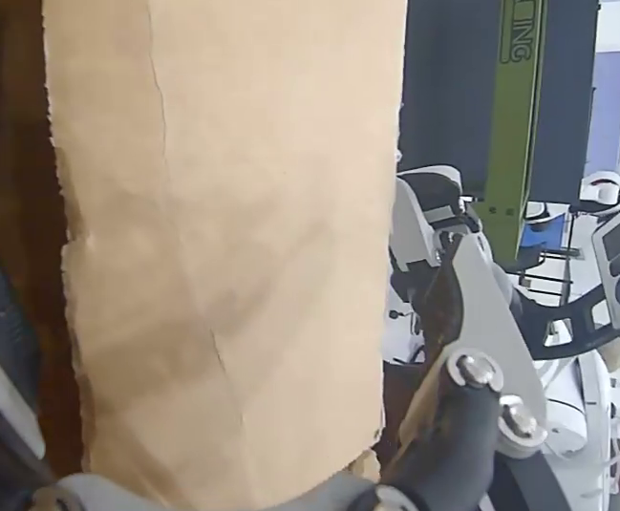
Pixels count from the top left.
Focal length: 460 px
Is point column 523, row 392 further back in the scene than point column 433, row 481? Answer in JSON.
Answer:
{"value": true}
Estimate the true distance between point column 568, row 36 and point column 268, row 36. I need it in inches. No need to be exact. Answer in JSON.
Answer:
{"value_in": 51}
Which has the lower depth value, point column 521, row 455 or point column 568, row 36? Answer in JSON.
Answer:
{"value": "point column 521, row 455"}
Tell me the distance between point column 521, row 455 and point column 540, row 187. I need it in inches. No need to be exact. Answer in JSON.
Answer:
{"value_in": 49}
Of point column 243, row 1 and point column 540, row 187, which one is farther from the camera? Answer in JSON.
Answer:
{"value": "point column 540, row 187"}
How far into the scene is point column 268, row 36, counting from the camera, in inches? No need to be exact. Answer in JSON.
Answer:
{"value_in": 5}
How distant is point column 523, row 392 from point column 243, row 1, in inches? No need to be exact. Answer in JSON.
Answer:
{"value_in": 5}
